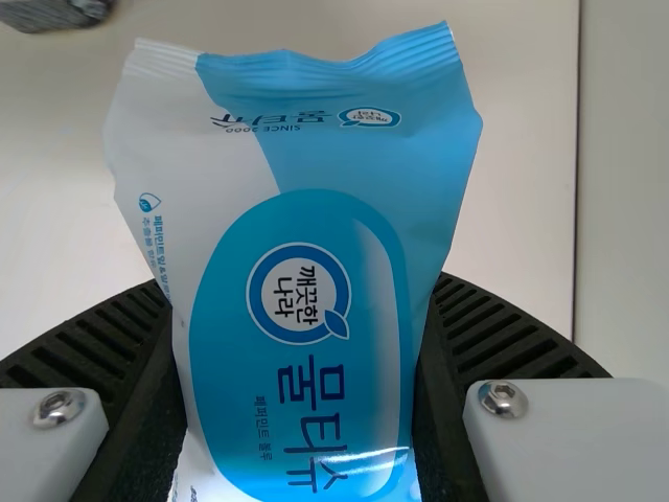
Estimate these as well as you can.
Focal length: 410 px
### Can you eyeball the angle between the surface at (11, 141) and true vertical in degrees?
90

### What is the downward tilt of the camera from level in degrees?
79

